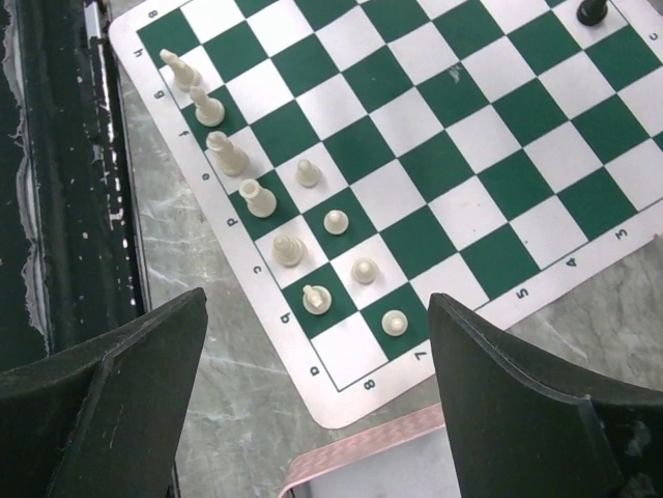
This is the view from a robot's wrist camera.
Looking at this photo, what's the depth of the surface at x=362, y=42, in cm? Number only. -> 31.5
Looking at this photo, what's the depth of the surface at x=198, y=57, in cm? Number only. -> 32.4
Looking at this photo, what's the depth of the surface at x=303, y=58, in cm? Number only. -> 31.7
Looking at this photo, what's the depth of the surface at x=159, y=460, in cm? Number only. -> 11.0
